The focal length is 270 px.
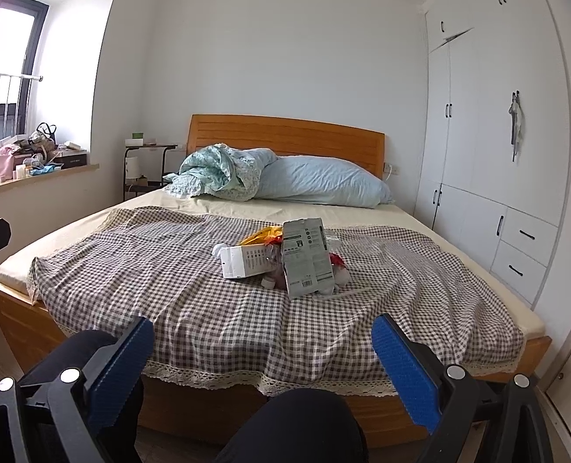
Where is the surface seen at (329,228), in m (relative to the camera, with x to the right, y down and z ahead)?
(0.197, -0.016, 1.186)

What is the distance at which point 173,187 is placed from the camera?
1.550m

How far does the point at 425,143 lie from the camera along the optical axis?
7.399 ft

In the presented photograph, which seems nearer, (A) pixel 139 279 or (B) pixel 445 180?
(A) pixel 139 279

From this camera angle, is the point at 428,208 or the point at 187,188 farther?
the point at 428,208

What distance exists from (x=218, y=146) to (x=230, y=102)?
939 millimetres

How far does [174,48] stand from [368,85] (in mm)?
1863

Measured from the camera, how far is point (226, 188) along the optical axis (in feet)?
4.717

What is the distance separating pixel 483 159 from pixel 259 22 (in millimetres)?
2186

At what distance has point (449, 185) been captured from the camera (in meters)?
1.845

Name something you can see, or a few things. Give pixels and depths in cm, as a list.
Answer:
- yellow-red wrapper (263, 235): 68.3 cm
- white carton (241, 260): 58.0 cm
- upright grey package (307, 255): 60.7 cm

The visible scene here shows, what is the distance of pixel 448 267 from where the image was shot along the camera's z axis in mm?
857

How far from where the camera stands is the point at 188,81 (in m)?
2.113

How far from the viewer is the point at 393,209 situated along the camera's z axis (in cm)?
179.7

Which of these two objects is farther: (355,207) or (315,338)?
(355,207)

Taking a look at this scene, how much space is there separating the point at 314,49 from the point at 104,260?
238.8cm

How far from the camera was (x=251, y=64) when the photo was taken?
209.1 cm

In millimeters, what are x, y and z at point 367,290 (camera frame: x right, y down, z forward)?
(218, 153, 680)
